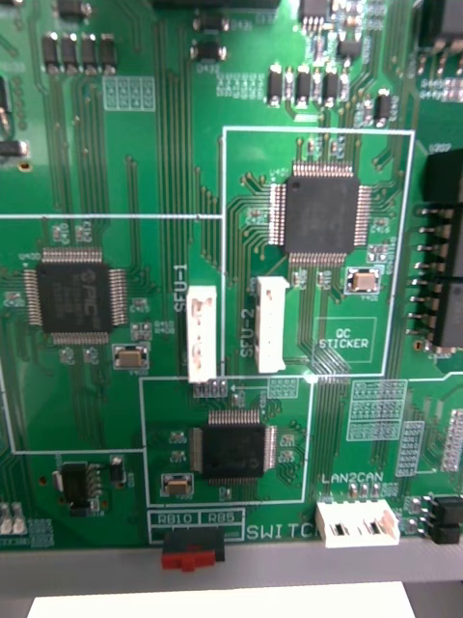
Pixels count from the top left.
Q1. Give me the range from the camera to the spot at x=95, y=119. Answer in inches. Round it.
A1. Roughly 2 in from the viewpoint.

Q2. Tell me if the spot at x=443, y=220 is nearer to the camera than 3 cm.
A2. No

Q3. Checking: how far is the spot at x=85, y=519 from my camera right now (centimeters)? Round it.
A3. Roughly 6 cm.

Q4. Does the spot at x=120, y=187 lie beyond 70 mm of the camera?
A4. No

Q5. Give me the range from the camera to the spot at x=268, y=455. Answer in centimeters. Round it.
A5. 6 cm or so.

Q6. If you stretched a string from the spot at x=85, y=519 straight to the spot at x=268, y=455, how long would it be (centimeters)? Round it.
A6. Looks like 3 cm.

